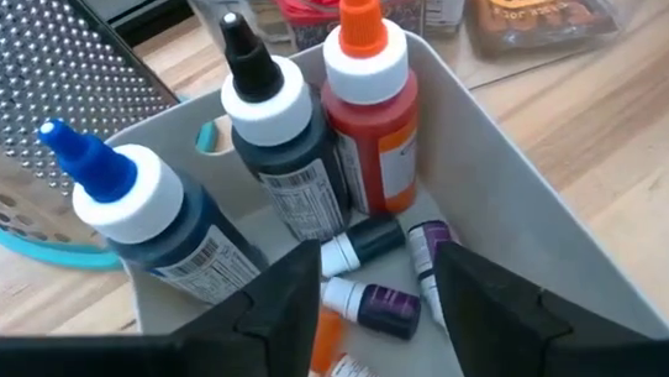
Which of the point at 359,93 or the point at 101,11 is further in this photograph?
the point at 101,11

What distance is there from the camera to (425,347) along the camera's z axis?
6.68 inches

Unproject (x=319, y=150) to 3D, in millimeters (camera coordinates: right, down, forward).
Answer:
(-5, -13, 140)

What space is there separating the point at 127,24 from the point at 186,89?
0.081m

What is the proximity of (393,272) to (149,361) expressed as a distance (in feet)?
0.526

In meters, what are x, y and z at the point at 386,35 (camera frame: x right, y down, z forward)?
(0.016, -0.048, 0.124)

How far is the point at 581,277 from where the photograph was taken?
11.2 centimetres

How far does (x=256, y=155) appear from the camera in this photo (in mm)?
136

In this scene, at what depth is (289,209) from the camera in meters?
0.166

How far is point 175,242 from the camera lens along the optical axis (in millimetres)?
127

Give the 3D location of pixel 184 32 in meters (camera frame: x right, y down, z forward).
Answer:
(-0.115, -0.119, 0.309)

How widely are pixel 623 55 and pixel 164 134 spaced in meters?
0.256

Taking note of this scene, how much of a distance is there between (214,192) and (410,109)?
102 millimetres

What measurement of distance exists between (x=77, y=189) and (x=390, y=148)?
10.2cm

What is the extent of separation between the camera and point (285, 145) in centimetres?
13.4

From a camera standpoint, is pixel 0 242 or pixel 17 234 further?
pixel 0 242

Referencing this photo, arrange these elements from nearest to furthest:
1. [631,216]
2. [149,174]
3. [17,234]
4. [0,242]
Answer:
[149,174], [631,216], [17,234], [0,242]

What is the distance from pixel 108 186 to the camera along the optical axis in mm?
109

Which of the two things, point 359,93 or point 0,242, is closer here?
point 359,93

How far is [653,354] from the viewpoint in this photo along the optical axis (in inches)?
1.54

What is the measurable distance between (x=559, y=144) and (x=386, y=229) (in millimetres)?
109

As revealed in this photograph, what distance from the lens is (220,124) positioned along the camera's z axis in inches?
9.98

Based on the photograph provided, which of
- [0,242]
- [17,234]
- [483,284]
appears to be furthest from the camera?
[0,242]
